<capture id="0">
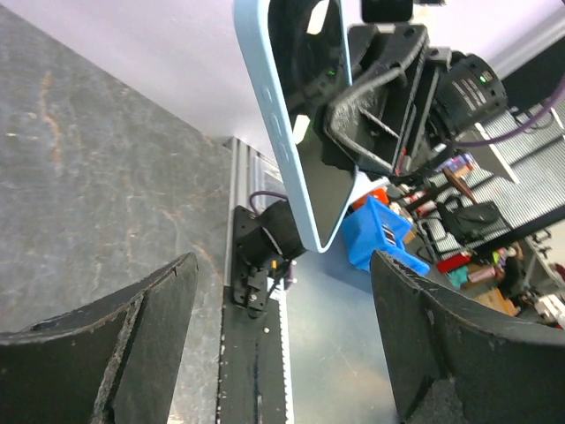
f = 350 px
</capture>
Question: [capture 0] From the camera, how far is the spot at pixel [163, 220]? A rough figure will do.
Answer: 52 cm

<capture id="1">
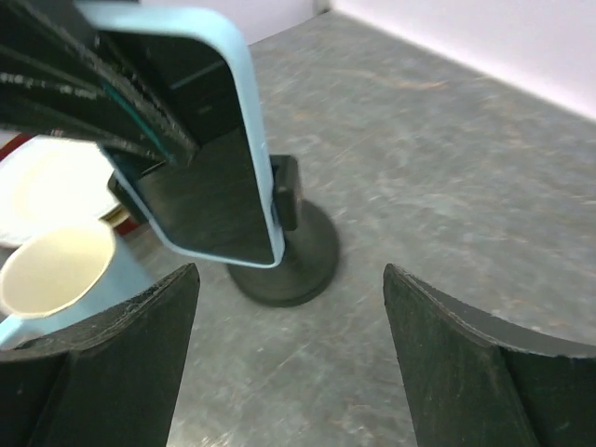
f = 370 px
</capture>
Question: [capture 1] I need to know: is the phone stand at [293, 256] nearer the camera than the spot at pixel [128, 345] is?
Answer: no

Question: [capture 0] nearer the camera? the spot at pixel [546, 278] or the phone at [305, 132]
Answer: the phone at [305, 132]

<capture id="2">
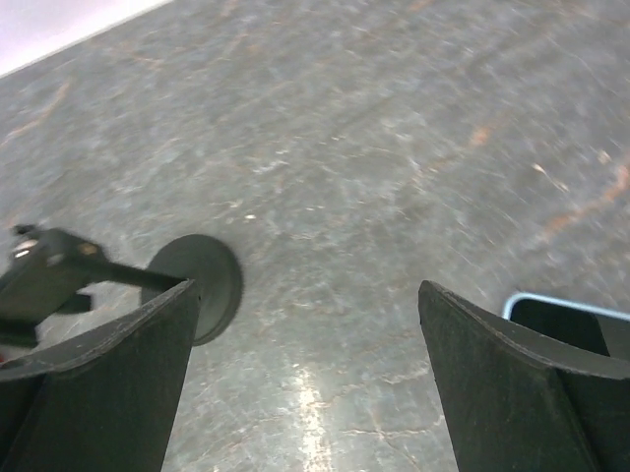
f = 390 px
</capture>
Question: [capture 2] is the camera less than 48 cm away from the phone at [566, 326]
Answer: yes

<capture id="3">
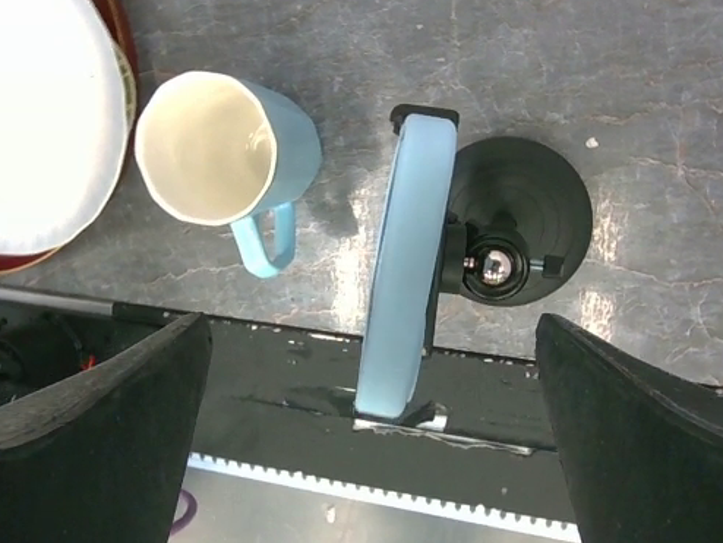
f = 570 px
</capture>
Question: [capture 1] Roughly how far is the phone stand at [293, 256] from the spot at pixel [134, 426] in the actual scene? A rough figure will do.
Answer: 26 cm

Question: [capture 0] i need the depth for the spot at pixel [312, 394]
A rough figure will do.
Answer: 54 cm

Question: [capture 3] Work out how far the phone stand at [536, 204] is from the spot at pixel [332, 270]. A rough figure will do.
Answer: 15 cm

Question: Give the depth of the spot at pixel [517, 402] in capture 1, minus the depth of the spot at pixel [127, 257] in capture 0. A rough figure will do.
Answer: -38 cm

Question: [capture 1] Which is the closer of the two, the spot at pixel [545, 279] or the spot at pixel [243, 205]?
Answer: the spot at pixel [243, 205]

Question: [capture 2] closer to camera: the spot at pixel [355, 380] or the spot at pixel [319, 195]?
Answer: the spot at pixel [355, 380]

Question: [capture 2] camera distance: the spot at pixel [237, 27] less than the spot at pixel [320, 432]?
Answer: no

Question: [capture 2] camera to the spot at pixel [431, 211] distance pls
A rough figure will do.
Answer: 34 cm

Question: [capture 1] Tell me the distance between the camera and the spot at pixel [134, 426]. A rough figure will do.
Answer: 9 cm

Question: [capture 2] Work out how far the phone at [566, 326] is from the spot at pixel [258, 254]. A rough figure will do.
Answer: 26 cm

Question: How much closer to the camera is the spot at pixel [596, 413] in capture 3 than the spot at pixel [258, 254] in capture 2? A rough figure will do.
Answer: 27 cm

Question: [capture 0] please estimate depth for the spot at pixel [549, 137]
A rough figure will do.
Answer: 389 cm

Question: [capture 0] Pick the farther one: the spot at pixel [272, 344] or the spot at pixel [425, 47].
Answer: the spot at pixel [272, 344]

